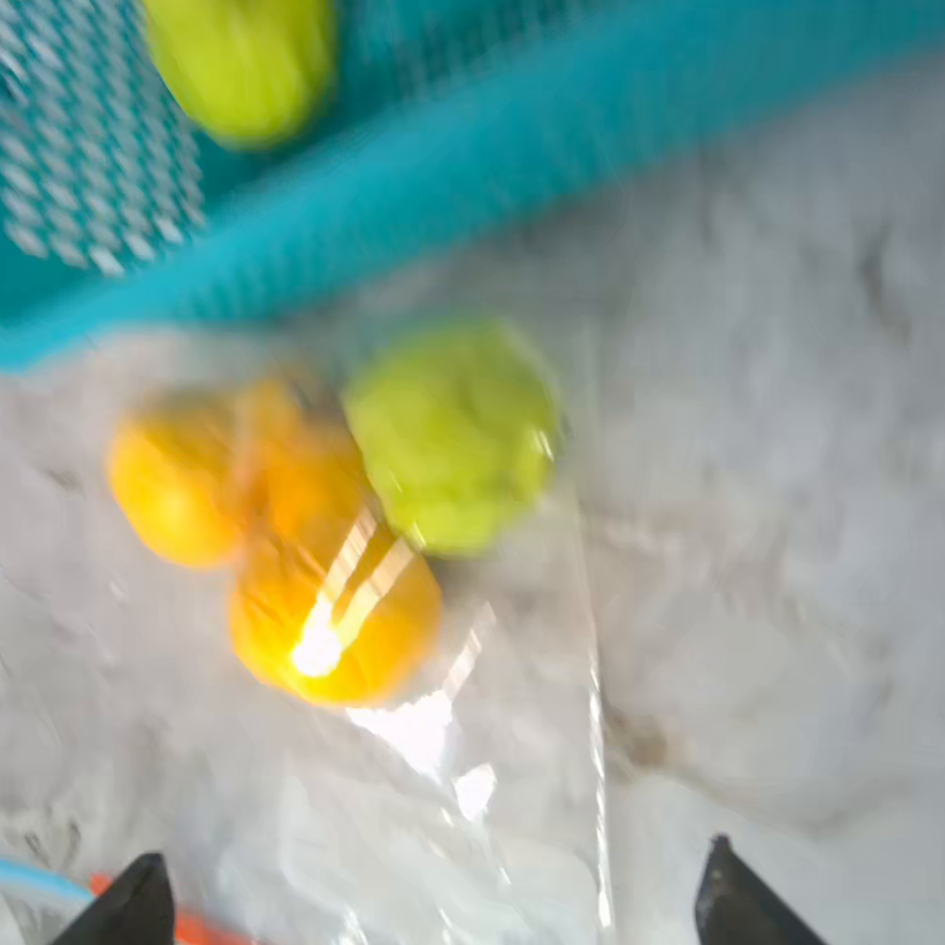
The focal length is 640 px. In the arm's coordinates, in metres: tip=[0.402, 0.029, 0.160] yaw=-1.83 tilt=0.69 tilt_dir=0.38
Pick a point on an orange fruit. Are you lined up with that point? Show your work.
Orange fruit: pixel (338, 601)
Spot straight below the gripper: (622, 710)
Offset right in the picture ~ -0.077 m
Offset up in the picture ~ 0.034 m
Picture right, in the arm's axes = (cos(yaw), sin(yaw)) = (cos(-1.83), sin(-1.83)) = (-0.256, -0.967)
Picture up, in the arm's axes = (-sin(yaw), cos(yaw)) = (0.967, -0.256)
Move = offset right * picture right + offset up * picture up = -0.077 * (-0.256, -0.967) + 0.034 * (0.967, -0.256) = (0.053, 0.066) m
Goal = tip + move = (0.402, 0.029) + (0.053, 0.066) = (0.455, 0.095) m
Length of the move = sqrt(0.053**2 + 0.066**2) = 0.085 m
Lined up (within 0.02 m)? 0.085 >= 0.02, so no
